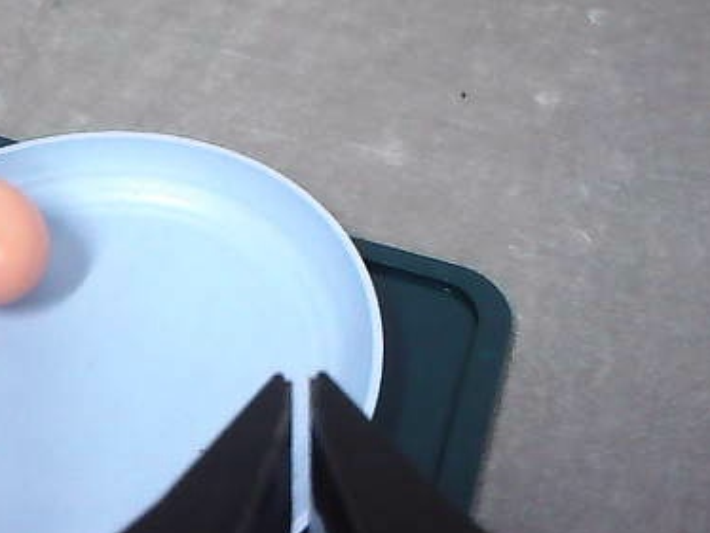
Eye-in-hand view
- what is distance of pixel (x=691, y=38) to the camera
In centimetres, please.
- 46.2 centimetres
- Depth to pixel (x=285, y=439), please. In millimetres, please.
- 104 millimetres
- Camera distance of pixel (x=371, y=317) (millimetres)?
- 289 millimetres
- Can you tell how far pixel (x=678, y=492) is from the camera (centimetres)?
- 29.5 centimetres
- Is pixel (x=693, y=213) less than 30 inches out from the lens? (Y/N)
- Y
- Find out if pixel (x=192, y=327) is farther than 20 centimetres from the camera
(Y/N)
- Y
